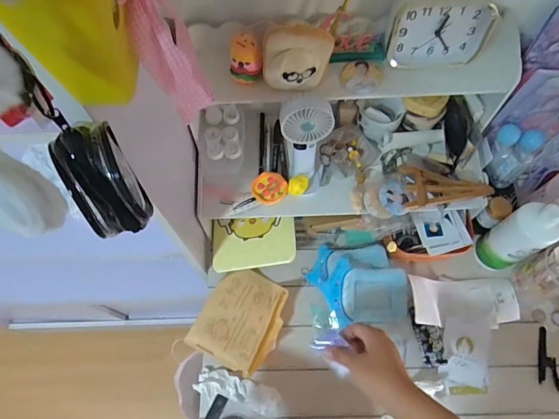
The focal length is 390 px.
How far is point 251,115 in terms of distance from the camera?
0.69m

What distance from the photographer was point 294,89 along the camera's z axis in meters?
0.53

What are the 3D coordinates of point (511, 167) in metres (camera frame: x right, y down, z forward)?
(0.399, -0.073, 0.664)

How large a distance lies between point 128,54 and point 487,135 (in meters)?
0.62

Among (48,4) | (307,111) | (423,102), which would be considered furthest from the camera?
(423,102)

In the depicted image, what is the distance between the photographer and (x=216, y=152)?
610mm

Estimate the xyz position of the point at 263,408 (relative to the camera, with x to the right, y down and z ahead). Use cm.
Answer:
(-2.5, 31.4, 60.7)

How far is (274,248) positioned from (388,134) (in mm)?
265

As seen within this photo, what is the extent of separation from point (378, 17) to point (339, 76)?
100 millimetres

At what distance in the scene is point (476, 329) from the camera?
2.103ft

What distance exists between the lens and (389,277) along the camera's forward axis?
66.3 cm

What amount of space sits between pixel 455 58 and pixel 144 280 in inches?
43.07

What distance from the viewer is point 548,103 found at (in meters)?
0.58

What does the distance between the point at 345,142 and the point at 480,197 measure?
0.23 meters

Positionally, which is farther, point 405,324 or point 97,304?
point 97,304

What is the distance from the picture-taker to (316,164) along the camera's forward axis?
640 mm

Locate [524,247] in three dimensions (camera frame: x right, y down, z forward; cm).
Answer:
(36.8, 5.7, 58.1)

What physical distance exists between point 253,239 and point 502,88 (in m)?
0.44

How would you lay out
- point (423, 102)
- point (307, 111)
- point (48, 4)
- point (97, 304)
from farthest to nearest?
1. point (97, 304)
2. point (423, 102)
3. point (307, 111)
4. point (48, 4)

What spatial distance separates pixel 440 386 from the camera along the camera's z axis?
59.4 cm

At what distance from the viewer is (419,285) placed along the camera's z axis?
645 millimetres

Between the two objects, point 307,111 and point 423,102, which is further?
point 423,102

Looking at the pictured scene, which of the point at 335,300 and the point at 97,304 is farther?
the point at 97,304
